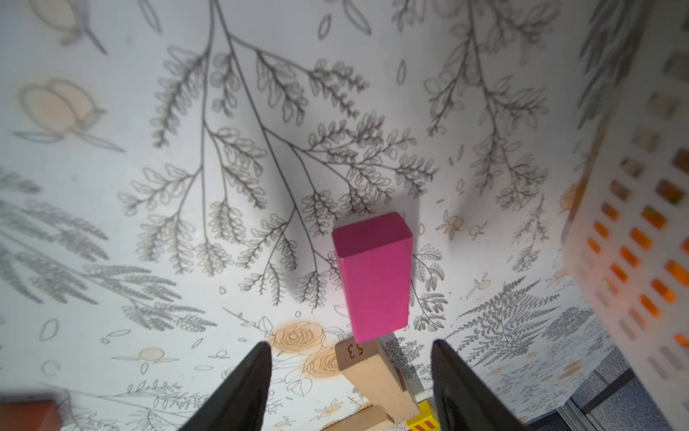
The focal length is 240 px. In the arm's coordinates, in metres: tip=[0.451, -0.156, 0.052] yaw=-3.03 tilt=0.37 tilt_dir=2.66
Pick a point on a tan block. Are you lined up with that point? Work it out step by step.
Tan block: at (371, 418)
Going straight down, the gripper lands at: (330, 291)
Error right in the image ≈ 0.024 m
Error up in the image ≈ -0.168 m
Image right, in the arm's axes = (cos(yaw), sin(yaw)) = (cos(-3.03), sin(-3.03)) = (-0.994, -0.111)
Image up, in the arm's axes = (-sin(yaw), cos(yaw)) = (0.111, -0.994)
Move = error right × image right + error up × image up = 0.024 × (-0.994, -0.111) + (-0.168) × (0.111, -0.994) = (-0.043, 0.164) m
Target = tip + move = (0.451, -0.156) + (-0.043, 0.164) = (0.408, 0.008) m
Distance to move = √((-0.043)² + 0.164²) = 0.170 m
Lined up (within 0.02 m)? 0.170 ≥ 0.02, so no
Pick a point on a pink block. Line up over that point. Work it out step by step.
Pink block: at (374, 243)
Going straight down, the gripper lands at: (330, 291)
Error right in the image ≈ 0.015 m
Error up in the image ≈ 0.037 m
Image right, in the arm's axes = (cos(yaw), sin(yaw)) = (cos(-3.03), sin(-3.03)) = (-0.994, -0.111)
Image up, in the arm's axes = (-sin(yaw), cos(yaw)) = (0.111, -0.994)
Move = error right × image right + error up × image up = 0.015 × (-0.994, -0.111) + 0.037 × (0.111, -0.994) = (-0.011, -0.038) m
Target = tip + move = (0.451, -0.156) + (-0.011, -0.038) = (0.440, -0.194) m
Distance to move = √((-0.011)² + (-0.038)²) = 0.040 m
Already lined up (within 0.02 m)? 0.040 ≥ 0.02, so no
